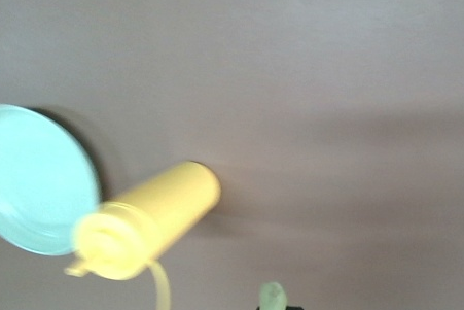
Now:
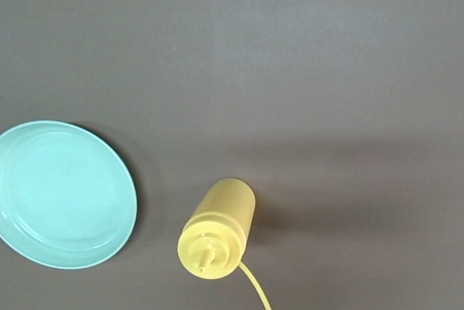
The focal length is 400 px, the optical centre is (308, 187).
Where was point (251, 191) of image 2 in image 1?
[211, 175]
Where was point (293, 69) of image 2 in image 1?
[244, 30]
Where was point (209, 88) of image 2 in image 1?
[156, 59]
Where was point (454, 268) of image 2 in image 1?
out of view
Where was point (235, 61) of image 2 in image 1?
[179, 26]
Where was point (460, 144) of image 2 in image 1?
out of view
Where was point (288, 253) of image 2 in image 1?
[260, 248]
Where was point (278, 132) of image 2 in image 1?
[234, 107]
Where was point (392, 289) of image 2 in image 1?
[385, 296]
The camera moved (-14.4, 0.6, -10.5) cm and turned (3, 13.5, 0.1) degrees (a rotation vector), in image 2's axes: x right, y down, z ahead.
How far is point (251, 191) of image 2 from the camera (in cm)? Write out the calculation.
Match in image 1: (211, 175)
Lens distortion: small
Corrected for the turn = (211, 175) rotated by (-3, -13.5, -0.1) degrees = (103, 196)
Disparity in x = 103 - 251 = -148 px
Pixels from centre = 103 - 308 = -205 px
Depth = (focal length * move right - pixels from centre * move ahead) / disparity = (400 * (-14.4) - (-205) * (-10.5)) / (-148) = (-5760 - 2152.5) / (-148) = -7912.5 / (-148) = 53.5 cm
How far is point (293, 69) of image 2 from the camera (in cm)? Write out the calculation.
Match in image 1: (244, 30)
Lens distortion: small
Corrected for the turn = (244, 30) rotated by (-3, -13.5, -0.1) degrees = (144, 44)
Disparity in x = 144 - 293 = -149 px
Pixels from centre = 144 - 308 = -164 px
Depth = (focal length * move right - pixels from centre * move ahead) / disparity = (400 * (-14.4) - (-164) * (-10.5)) / (-149) = (-5760 - 1722) / (-149) = -7482 / (-149) = 50.2 cm
